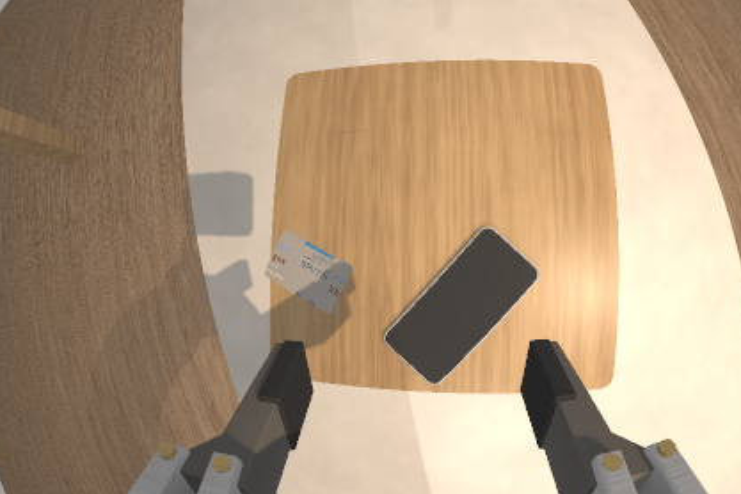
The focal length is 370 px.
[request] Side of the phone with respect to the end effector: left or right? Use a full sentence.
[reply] Relative to my fingers, the phone is on my right.
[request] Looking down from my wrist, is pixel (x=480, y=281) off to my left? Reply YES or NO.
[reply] NO
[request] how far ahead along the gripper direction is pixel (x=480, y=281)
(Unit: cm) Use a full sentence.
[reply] The approach depth from the fingertips to pixel (x=480, y=281) is about 20.9cm.
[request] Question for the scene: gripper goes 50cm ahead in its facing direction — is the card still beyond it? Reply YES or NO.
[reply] NO
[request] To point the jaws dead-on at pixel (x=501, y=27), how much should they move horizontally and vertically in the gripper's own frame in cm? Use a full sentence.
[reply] To face pixel (x=501, y=27) head-on, the hand should translate 9.6cm to the right and 17.1cm up.
